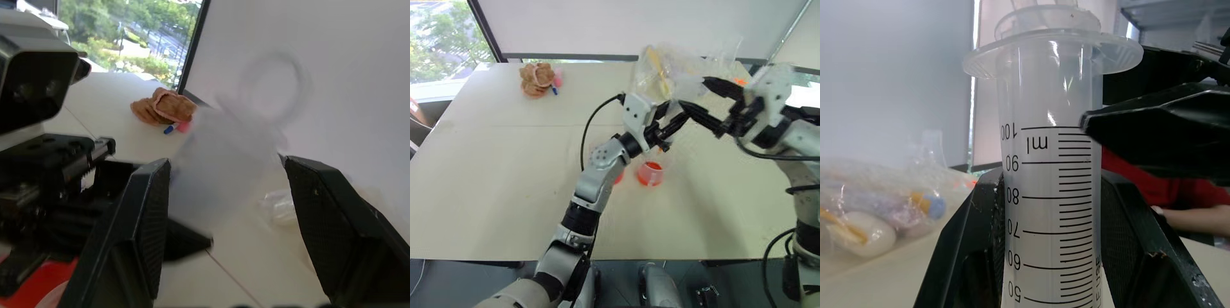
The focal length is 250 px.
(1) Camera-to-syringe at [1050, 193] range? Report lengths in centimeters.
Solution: 7.9
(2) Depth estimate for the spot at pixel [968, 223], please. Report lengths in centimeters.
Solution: 6.7
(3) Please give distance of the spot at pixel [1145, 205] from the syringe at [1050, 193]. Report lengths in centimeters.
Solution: 2.7
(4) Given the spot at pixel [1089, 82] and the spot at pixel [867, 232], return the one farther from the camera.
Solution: spot at pixel [867, 232]
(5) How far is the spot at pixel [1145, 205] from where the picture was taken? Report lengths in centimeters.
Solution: 7.1
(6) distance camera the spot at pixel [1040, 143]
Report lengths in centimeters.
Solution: 7.8
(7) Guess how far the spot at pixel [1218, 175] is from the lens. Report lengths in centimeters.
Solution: 6.5
